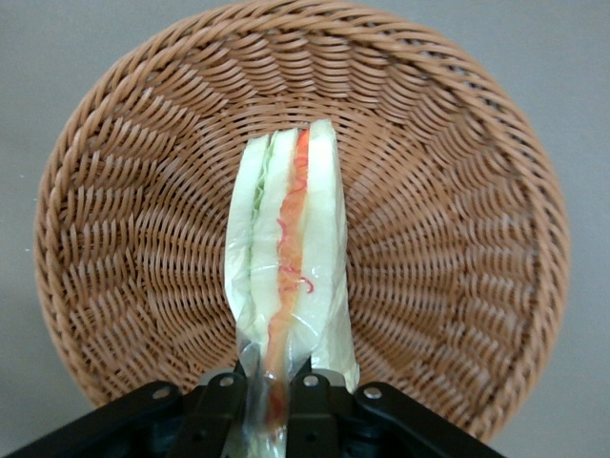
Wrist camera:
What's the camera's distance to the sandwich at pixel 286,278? 15.1 cm
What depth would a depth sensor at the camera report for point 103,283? 23.4 cm
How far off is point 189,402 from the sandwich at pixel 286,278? 5.8 cm
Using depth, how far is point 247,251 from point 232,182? 9.0 cm
